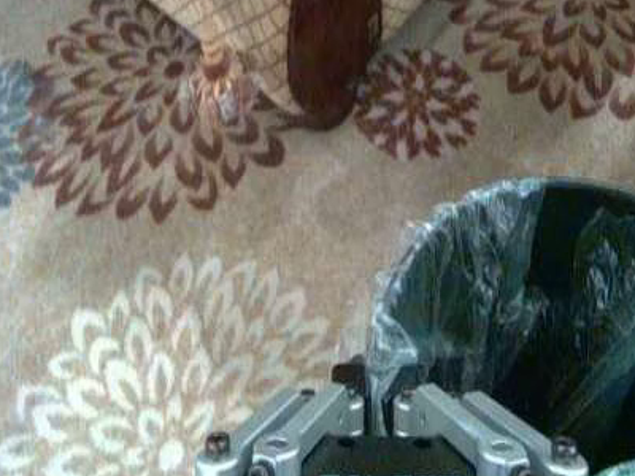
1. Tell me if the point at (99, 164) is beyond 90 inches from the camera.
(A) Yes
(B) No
B
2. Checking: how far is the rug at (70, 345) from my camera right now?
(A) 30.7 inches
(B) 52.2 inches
A
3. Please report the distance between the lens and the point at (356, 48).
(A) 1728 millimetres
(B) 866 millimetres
B
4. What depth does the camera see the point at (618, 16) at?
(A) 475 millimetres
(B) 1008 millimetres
B
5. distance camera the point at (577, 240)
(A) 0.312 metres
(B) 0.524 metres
A
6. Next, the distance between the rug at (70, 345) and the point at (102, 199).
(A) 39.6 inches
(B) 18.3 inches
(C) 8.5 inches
C
